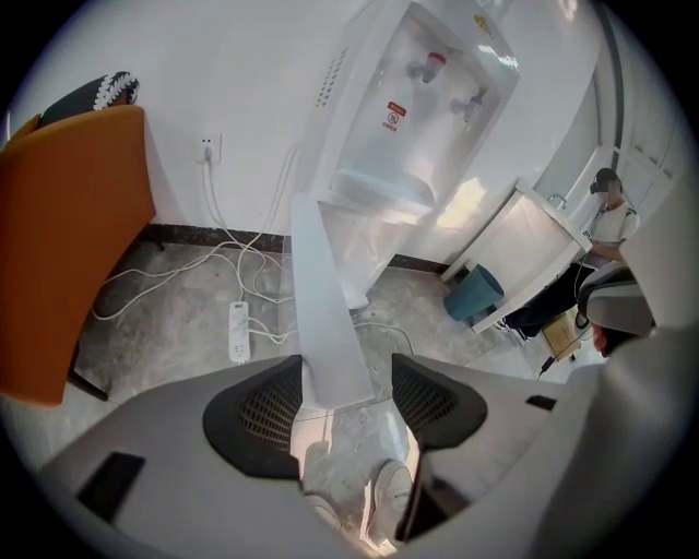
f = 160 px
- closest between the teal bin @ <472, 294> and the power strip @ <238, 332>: the power strip
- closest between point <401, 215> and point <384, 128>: point <384, 128>
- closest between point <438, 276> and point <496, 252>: point <496, 252>
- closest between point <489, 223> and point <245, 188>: point <245, 188>
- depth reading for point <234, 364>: 357 millimetres
